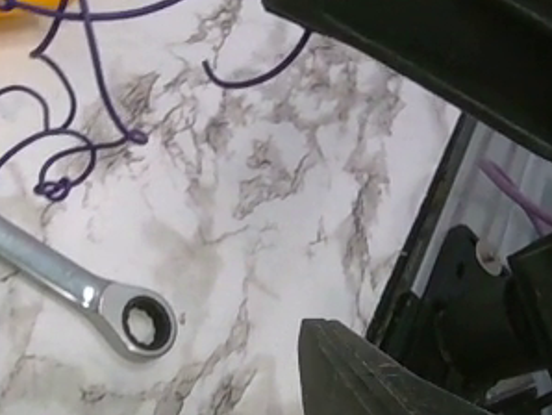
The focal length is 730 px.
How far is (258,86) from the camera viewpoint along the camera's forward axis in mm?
499

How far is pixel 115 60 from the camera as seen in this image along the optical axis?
0.425 m

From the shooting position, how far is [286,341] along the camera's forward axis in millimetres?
425

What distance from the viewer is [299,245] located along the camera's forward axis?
464 millimetres

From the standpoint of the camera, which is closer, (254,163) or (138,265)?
(138,265)

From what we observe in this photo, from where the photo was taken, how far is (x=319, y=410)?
13.0 cm

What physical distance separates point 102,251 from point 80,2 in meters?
0.142

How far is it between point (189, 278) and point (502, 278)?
20.9 cm

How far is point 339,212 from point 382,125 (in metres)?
0.107

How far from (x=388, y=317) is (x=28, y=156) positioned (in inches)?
10.15

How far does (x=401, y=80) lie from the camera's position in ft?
2.033

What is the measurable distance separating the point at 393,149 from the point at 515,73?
1.299 feet

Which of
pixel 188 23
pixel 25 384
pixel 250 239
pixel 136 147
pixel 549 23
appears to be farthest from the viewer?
pixel 188 23

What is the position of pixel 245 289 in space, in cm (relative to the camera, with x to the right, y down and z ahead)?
(-1.8, 4.8, 42.0)

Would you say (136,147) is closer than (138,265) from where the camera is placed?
No

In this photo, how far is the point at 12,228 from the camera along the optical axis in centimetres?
33.0

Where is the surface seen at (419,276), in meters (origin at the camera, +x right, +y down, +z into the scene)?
(0.100, 0.050, 0.529)

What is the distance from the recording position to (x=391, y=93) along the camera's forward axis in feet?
1.974

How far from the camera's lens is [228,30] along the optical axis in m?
0.503

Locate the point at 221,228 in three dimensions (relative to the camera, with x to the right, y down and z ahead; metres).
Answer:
(-0.033, 0.013, 0.427)

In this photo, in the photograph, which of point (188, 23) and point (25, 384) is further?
point (188, 23)

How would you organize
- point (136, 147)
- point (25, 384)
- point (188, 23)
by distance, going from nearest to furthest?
point (25, 384) → point (136, 147) → point (188, 23)
